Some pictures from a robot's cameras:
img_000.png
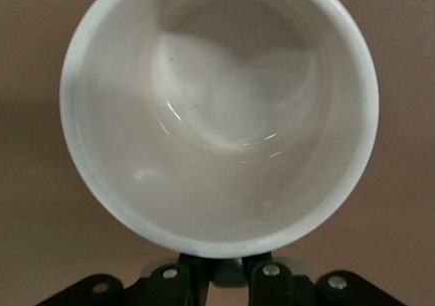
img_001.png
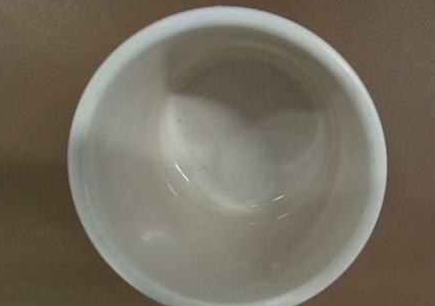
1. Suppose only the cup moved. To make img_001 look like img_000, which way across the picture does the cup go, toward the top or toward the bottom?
Toward the top
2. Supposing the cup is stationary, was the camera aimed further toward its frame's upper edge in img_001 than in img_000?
Yes
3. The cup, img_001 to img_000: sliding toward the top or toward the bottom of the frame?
Toward the top
